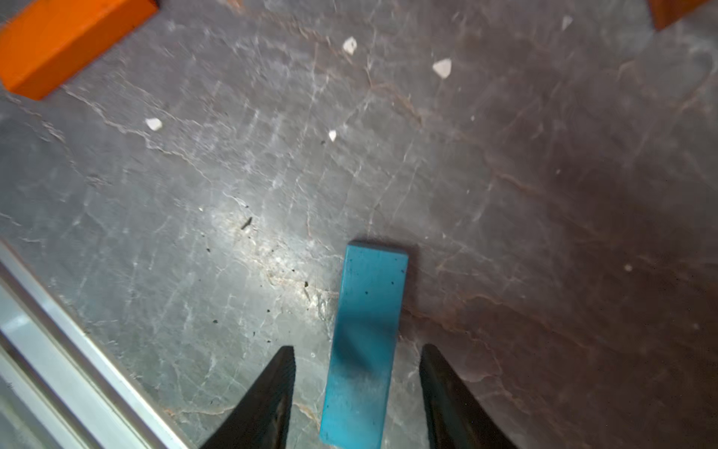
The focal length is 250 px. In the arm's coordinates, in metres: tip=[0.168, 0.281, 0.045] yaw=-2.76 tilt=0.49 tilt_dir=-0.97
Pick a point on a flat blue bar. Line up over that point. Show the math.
Flat blue bar: at (365, 342)
Spot straight below the gripper: (362, 336)
Gap right in the image: about 0.002 m
Gap up in the image: about -0.003 m
Image right, in the arm's axes = (cos(yaw), sin(yaw)) = (cos(-2.76), sin(-2.76)) = (-0.928, -0.372)
Image up, in the arm's axes = (-sin(yaw), cos(yaw)) = (0.372, -0.928)
Move = gap right * image right + gap up * image up = 0.002 * (-0.928, -0.372) + (-0.003) * (0.372, -0.928) = (-0.003, 0.002) m
Target = tip + move = (0.168, 0.281) + (-0.003, 0.002) = (0.165, 0.283) m
Distance to move = sqrt((-0.003)^2 + 0.002^2) = 0.004 m
Lined up already (within 0.02 m)? 0.004 < 0.02, so yes
